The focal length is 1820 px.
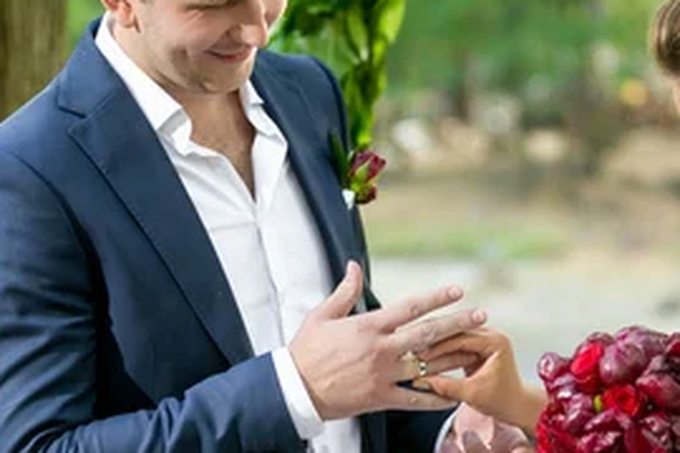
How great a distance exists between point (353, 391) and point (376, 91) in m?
2.05

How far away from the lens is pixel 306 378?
2.32m

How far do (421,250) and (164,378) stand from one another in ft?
78.8

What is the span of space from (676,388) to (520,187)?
25.3 m

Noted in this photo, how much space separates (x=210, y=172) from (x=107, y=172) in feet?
0.57

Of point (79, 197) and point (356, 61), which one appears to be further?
point (356, 61)

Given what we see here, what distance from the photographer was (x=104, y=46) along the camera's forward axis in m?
2.60

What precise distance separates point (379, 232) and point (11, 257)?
24500 mm

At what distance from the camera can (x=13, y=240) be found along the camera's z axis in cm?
237

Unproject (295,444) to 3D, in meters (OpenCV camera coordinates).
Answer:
(-0.06, 0.28, 2.35)

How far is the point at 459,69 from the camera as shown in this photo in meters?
26.9

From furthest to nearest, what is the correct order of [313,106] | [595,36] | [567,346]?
[595,36]
[567,346]
[313,106]

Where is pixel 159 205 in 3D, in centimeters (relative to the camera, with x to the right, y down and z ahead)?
(-24, -3, 245)

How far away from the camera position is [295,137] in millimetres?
2662

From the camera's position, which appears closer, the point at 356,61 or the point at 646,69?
the point at 356,61

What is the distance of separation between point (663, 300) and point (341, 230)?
2135cm

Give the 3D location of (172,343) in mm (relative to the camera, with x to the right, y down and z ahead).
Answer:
(-223, 156, 2426)

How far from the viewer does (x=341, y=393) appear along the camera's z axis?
232 cm

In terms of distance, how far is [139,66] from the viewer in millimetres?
2573

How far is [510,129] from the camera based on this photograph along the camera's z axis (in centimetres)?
2795

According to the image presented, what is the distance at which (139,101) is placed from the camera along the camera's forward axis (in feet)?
8.35

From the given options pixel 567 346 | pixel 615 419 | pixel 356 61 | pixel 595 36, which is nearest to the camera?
pixel 615 419

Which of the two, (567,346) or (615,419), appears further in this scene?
(567,346)
